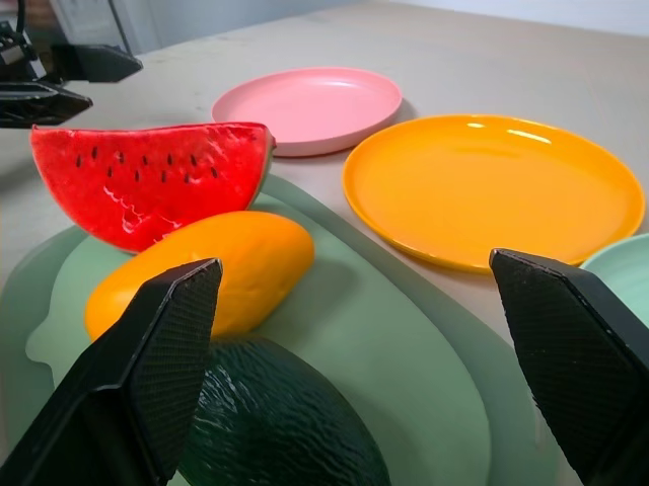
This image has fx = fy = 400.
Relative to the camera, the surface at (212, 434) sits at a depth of 11.8 centimetres.
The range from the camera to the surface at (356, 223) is 27.3 centimetres.
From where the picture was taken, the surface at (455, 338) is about 19.7 centimetres away.
